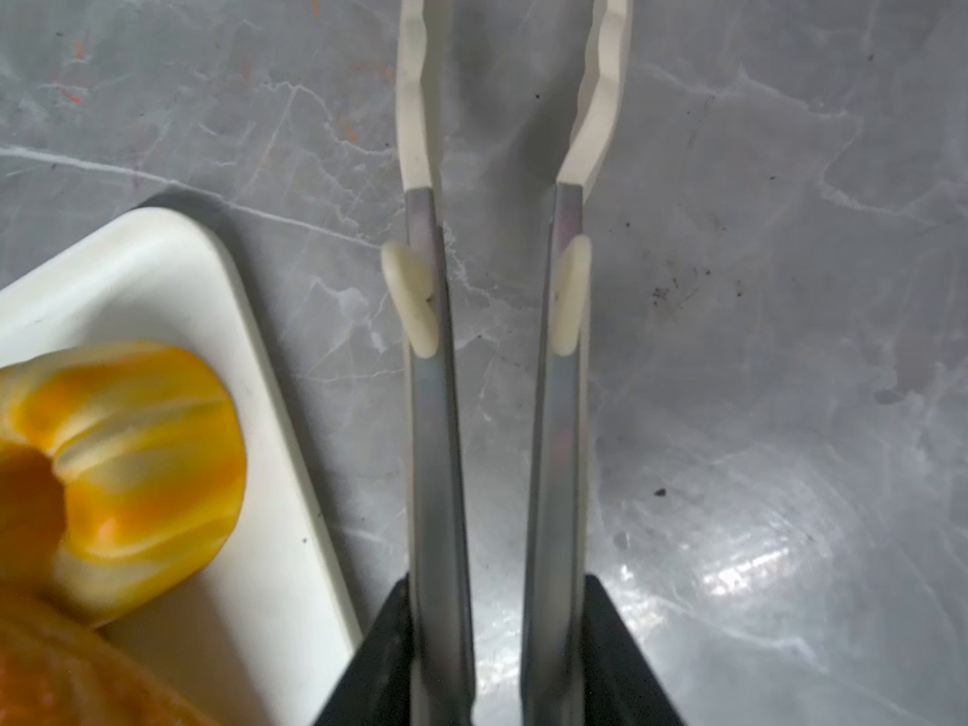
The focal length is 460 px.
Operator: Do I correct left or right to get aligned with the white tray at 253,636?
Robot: left
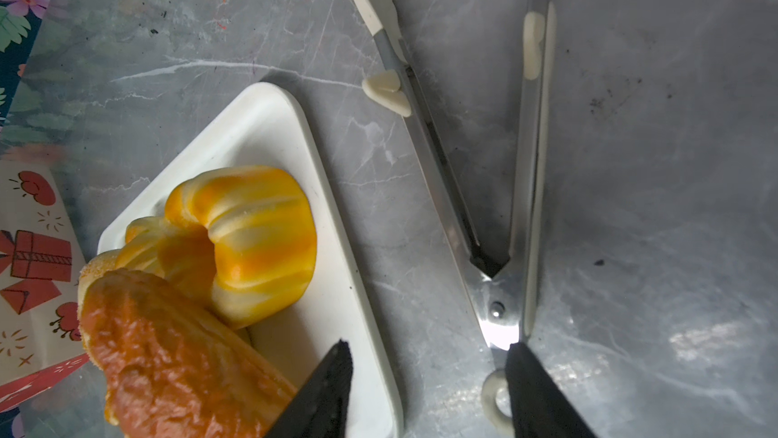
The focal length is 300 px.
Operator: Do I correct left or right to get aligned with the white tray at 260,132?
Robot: left
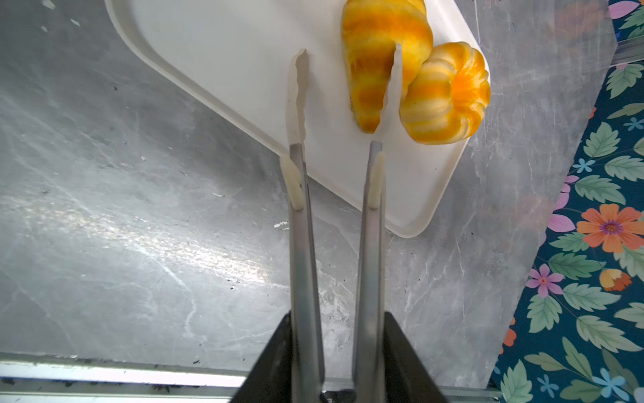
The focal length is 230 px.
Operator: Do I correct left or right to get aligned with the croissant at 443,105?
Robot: right
